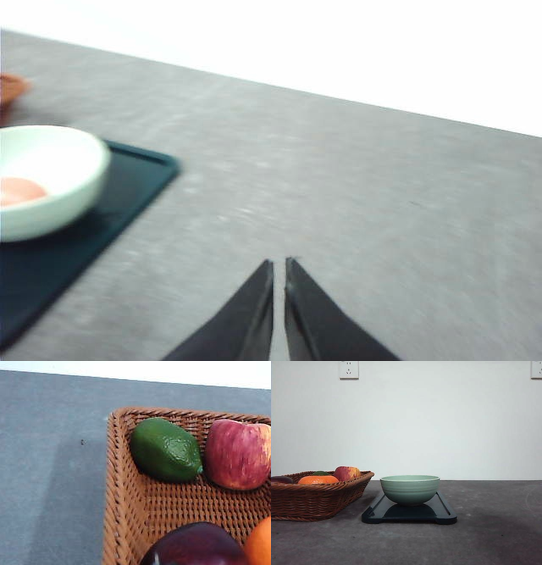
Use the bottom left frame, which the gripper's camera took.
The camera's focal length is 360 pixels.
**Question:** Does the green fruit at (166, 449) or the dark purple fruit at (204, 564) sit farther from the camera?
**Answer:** the green fruit

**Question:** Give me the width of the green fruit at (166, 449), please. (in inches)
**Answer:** 3.2 inches

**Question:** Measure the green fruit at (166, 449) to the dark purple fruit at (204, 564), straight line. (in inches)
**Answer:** 6.6 inches

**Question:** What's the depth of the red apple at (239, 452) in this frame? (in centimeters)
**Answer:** 33.5 centimeters

